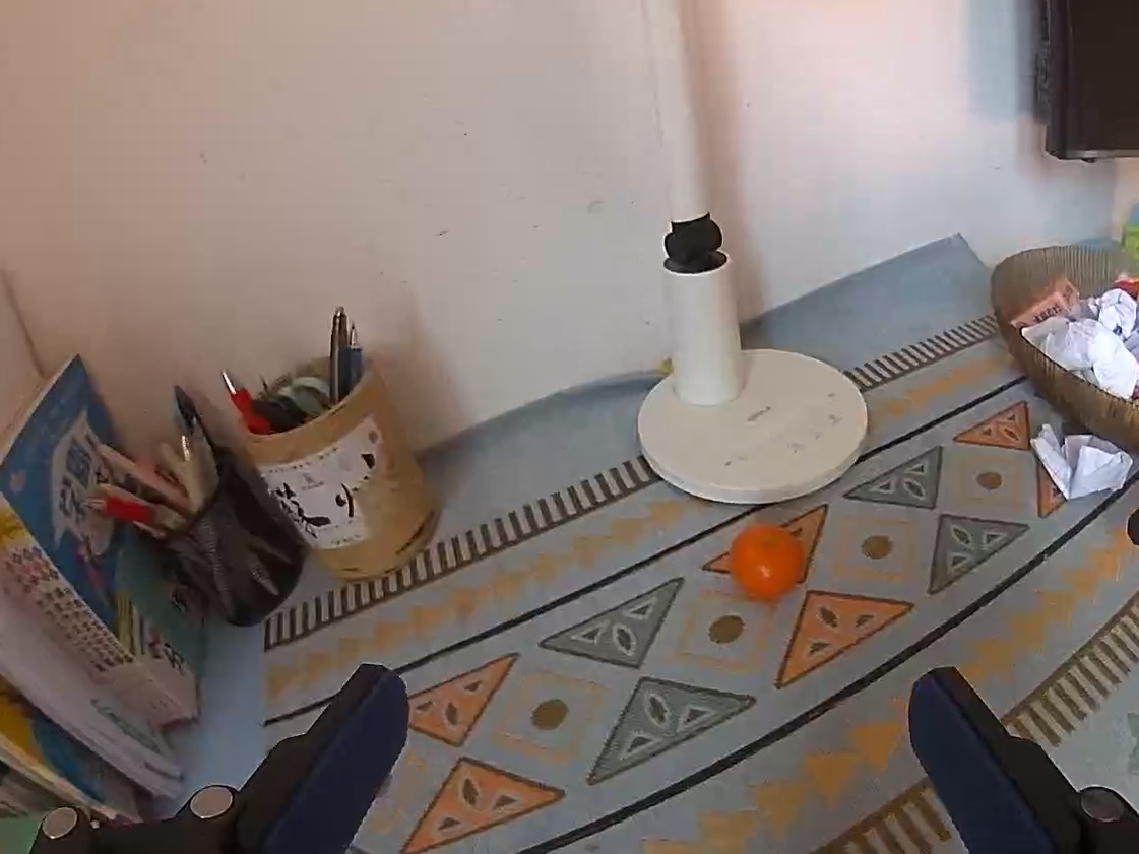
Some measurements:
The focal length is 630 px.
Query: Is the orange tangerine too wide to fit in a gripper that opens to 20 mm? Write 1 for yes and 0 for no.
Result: 1
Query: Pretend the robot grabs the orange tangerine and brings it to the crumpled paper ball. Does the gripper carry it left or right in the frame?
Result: Right.
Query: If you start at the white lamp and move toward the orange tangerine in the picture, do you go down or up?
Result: Down.
